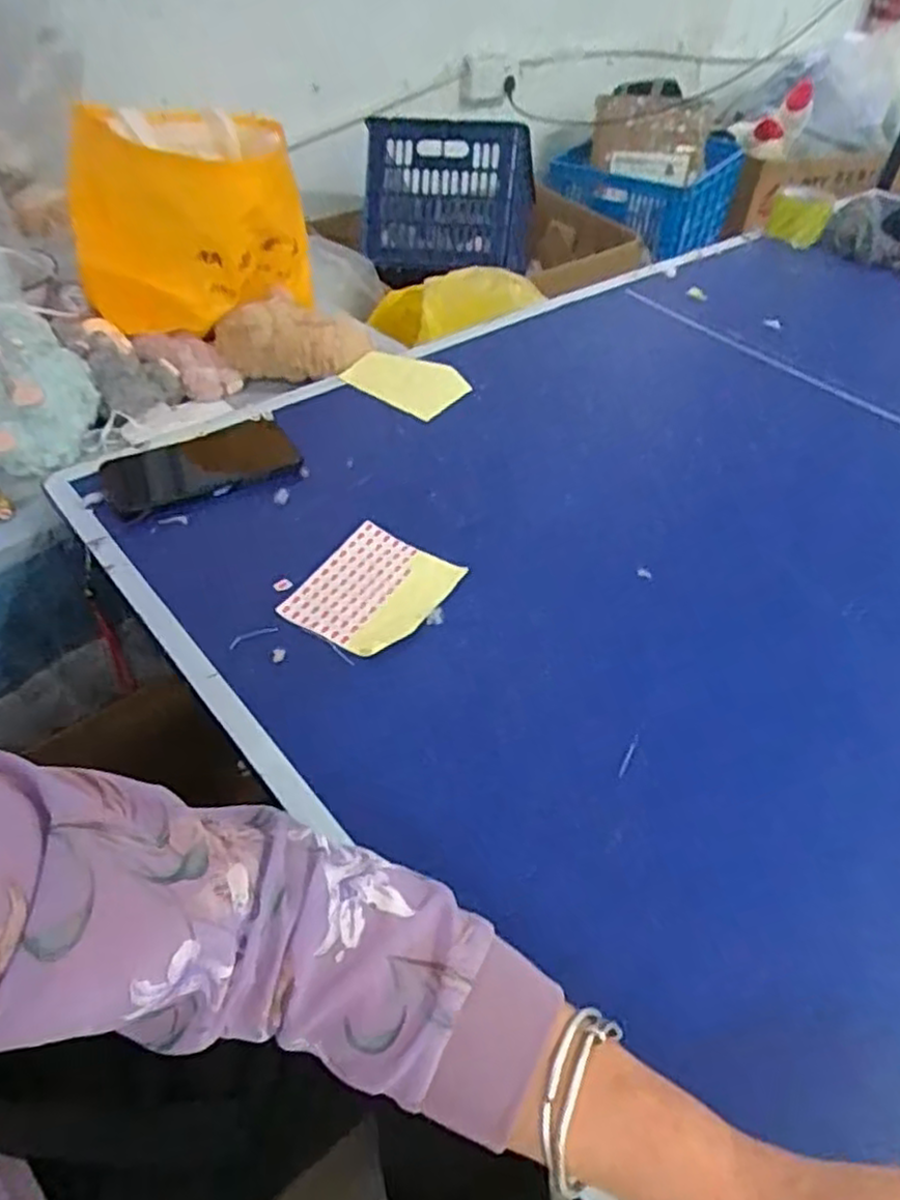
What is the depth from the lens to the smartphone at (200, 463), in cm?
67.5
